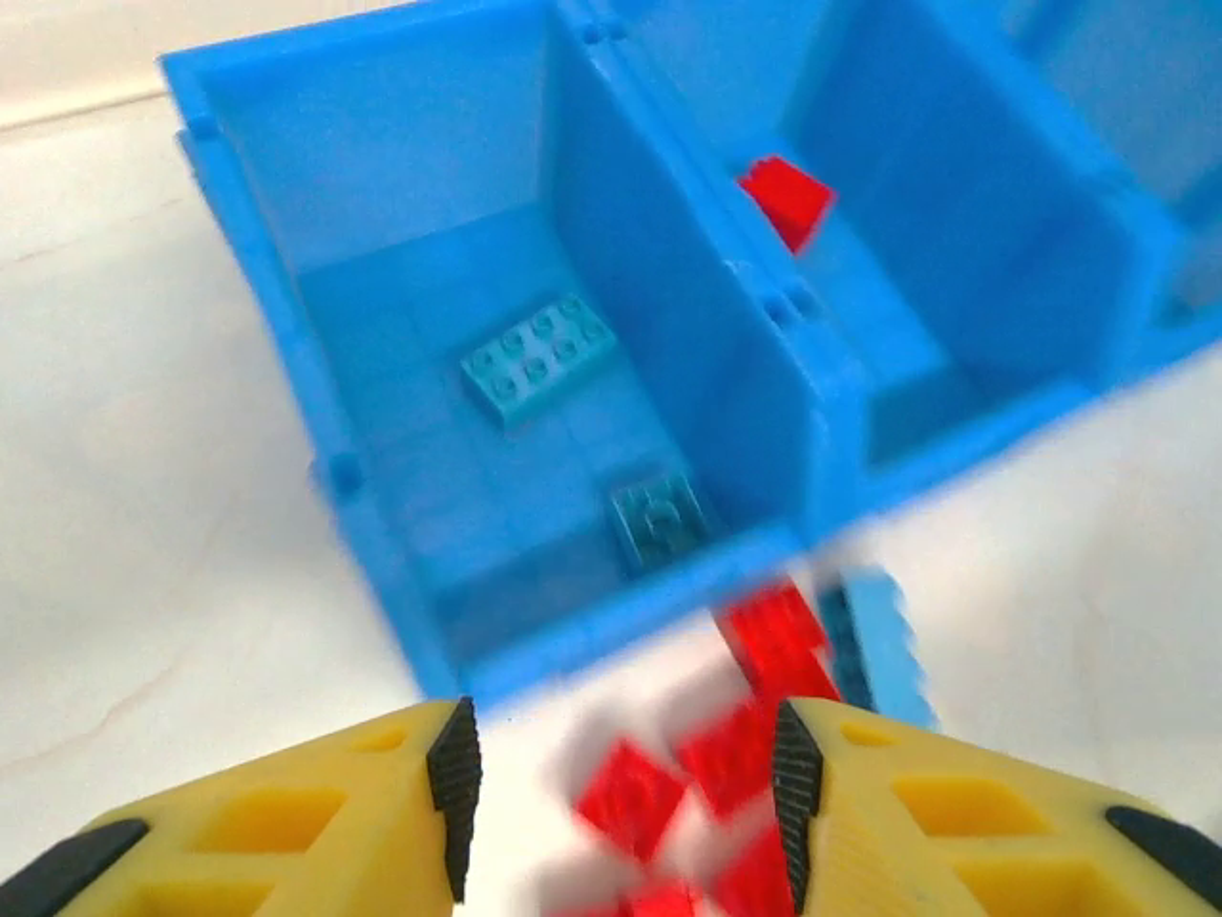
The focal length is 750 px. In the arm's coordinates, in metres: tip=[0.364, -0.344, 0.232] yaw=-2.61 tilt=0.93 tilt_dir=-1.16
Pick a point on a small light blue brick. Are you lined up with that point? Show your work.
Small light blue brick: pixel (541, 358)
Where the gripper would land, going straight down: (540, 808)
Error right in the image ≈ -0.007 m
Error up in the image ≈ 0.176 m
Image right, in the arm's axes = (cos(yaw), sin(yaw)) = (cos(-2.61), sin(-2.61)) = (-0.862, -0.507)
Image up, in the arm's axes = (-sin(yaw), cos(yaw)) = (0.507, -0.862)
Move = error right · image right + error up · image up = -0.007 · (-0.862, -0.507) + 0.176 · (0.507, -0.862) = (0.095, -0.148) m
Goal = tip + move = (0.364, -0.344) + (0.095, -0.148) = (0.459, -0.492) m
Length of the move = √(0.095² + (-0.148)²) = 0.176 m
Lined up (within 0.02 m)? 0.176 ≥ 0.02, so no
